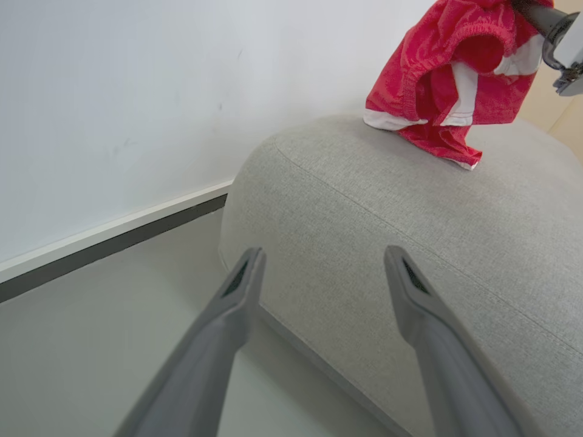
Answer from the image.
The spot at pixel <258, 240> — depth? -> about 400 millimeters
Say the depth of the spot at pixel <98, 320>. -> about 482 millimeters
I need to know: is the spot at pixel <33, 302> nearer the camera than the spot at pixel <582, 316> is? Reply YES or NO. -> NO
Where along the depth axis is the spot at pixel <418, 422>, counting from the camera? -> about 331 millimeters
